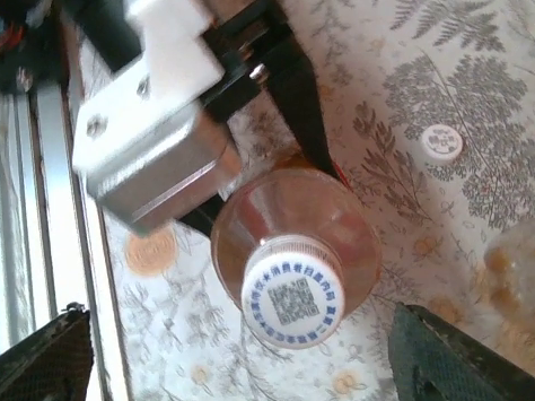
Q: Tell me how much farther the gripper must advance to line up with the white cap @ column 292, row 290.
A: The gripper's remaining advance to be level with the white cap @ column 292, row 290 is 25 millimetres.
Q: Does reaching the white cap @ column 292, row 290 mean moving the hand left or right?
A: Relative to the end effector, the white cap @ column 292, row 290 falls on the right.
